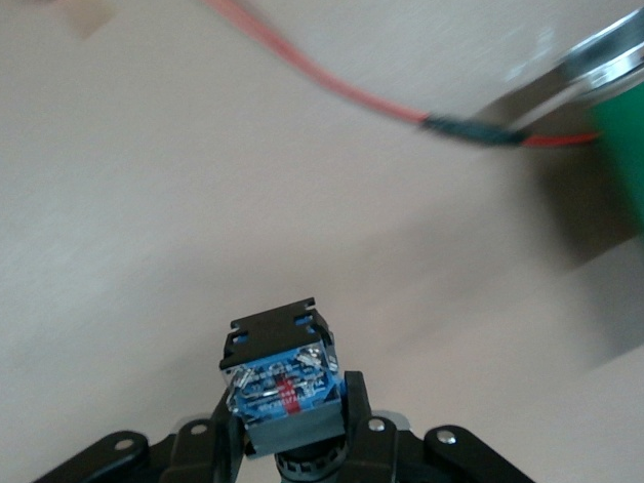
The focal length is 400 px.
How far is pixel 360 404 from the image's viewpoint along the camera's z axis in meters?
0.132

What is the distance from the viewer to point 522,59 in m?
0.226

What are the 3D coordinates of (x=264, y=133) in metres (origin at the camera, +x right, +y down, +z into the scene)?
(-0.034, -0.063, 0.233)

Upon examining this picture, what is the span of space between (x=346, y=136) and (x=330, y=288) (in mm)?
93

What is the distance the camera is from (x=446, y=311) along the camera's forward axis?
0.254 metres

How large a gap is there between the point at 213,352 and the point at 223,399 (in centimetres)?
12.7

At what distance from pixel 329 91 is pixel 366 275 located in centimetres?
11.2

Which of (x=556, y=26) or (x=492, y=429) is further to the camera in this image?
(x=492, y=429)

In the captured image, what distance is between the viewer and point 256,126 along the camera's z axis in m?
0.232

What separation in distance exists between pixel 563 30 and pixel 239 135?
0.194 meters

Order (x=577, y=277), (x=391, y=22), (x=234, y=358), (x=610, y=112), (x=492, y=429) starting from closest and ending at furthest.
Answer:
(x=234, y=358) < (x=610, y=112) < (x=391, y=22) < (x=577, y=277) < (x=492, y=429)

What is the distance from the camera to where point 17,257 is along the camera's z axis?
24.4 cm

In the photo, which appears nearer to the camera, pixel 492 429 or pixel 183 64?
pixel 183 64

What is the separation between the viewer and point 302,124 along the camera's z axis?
23.2 cm

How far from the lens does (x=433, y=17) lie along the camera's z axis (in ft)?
0.728

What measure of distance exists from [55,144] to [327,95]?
16.2 centimetres

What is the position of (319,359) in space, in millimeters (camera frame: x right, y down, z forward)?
(-1, 38, 129)

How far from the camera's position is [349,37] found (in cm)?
22.3

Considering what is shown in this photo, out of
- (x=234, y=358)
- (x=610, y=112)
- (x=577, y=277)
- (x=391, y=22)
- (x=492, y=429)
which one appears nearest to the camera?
(x=234, y=358)

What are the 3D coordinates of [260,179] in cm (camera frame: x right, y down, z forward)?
(-3.6, -3.7, 23.7)

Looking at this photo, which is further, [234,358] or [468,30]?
[468,30]

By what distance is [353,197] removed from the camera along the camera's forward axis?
0.787 feet

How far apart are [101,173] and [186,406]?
0.522ft
